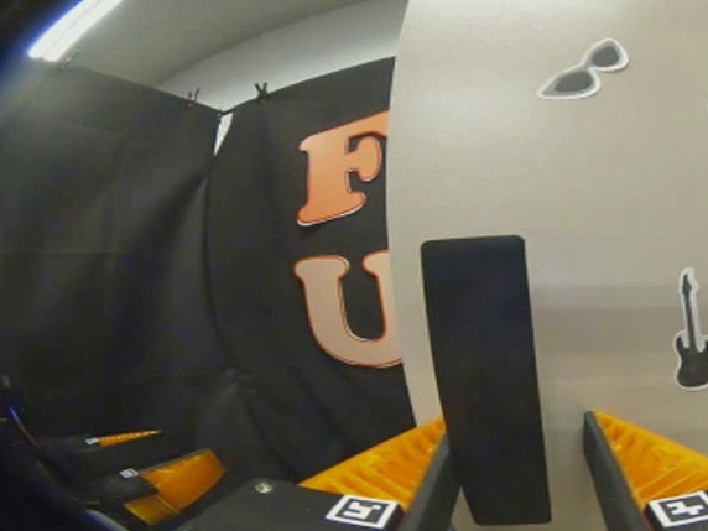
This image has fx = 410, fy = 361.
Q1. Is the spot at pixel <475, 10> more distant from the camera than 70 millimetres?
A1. yes

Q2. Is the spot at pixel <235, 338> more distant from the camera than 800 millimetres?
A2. yes

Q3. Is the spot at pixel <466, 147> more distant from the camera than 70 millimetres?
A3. yes

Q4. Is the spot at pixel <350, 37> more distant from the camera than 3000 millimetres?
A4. no

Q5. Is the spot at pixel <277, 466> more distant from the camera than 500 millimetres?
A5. yes

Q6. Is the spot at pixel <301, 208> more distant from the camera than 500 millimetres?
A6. yes

